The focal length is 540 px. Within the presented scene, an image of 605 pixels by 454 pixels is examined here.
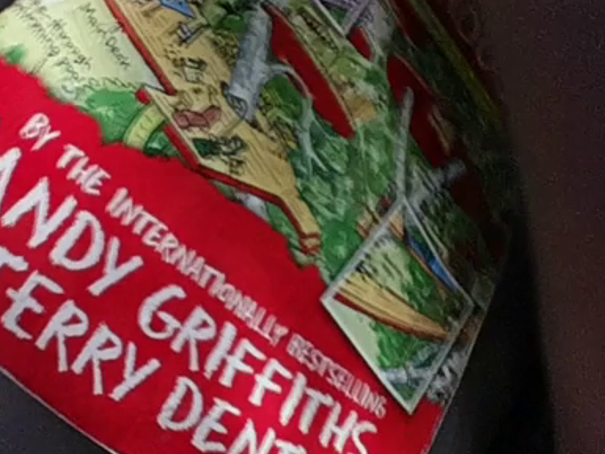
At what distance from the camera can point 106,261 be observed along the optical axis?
79 mm

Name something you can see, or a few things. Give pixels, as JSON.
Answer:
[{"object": "red book", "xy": [216, 217]}]

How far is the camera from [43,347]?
7.1 cm

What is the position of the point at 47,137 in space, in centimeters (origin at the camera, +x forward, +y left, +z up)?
(7.5, 3.9, 1.4)

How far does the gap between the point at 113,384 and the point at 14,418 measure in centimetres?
2.5

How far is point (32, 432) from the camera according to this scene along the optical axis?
84mm

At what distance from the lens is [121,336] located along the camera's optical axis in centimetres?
7.8

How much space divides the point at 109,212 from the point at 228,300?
0.082 feet

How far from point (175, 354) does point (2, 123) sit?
45 mm

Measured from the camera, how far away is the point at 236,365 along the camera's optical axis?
0.09 metres

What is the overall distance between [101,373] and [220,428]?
0.074 feet

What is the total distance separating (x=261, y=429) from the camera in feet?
0.29

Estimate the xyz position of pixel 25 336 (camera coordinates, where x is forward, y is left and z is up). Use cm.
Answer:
(6.9, 4.0, -1.6)

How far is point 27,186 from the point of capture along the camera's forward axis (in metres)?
0.07

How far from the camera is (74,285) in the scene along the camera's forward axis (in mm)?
75
